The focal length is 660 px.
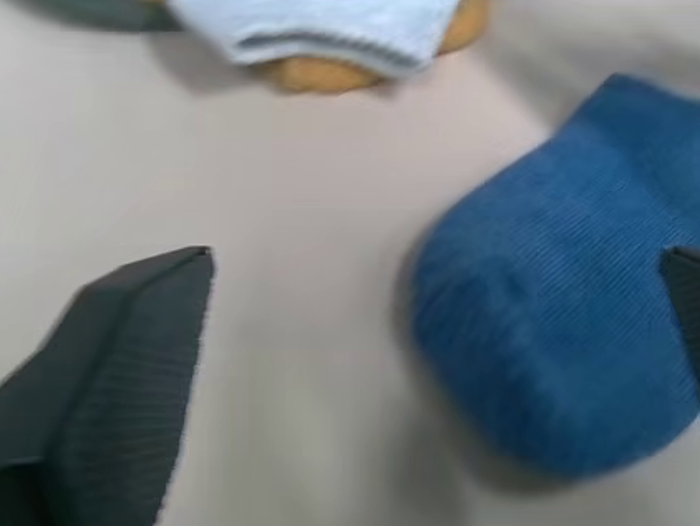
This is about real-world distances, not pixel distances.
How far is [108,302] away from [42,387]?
0.044ft

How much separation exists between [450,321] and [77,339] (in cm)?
8.7

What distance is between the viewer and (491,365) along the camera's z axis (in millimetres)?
134

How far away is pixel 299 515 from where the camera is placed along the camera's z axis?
120mm

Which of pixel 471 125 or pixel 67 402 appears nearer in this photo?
pixel 67 402

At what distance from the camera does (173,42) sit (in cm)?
21.2

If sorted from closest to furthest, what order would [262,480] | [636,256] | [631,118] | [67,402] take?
[67,402], [262,480], [636,256], [631,118]

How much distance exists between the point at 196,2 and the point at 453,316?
0.408 ft

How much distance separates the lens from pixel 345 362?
14.1 centimetres

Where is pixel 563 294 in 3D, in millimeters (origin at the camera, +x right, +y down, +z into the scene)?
(48, 7, 146)

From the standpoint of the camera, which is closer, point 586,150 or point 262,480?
point 262,480

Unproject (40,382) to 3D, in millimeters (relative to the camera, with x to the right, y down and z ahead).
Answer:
(-30, 12, 66)

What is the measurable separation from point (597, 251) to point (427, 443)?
0.212 feet

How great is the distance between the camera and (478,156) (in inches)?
7.67

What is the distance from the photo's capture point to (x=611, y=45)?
9.87 inches

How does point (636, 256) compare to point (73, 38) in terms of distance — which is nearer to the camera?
point (636, 256)

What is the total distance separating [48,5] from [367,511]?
191 mm

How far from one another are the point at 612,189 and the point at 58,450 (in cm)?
15.6

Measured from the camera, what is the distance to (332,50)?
19.5cm

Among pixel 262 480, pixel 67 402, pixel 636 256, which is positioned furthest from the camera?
pixel 636 256

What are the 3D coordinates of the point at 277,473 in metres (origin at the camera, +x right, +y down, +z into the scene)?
(-0.013, 0.039, 0.125)

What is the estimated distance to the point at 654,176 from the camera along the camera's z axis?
0.183 metres

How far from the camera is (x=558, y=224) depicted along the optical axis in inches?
6.35
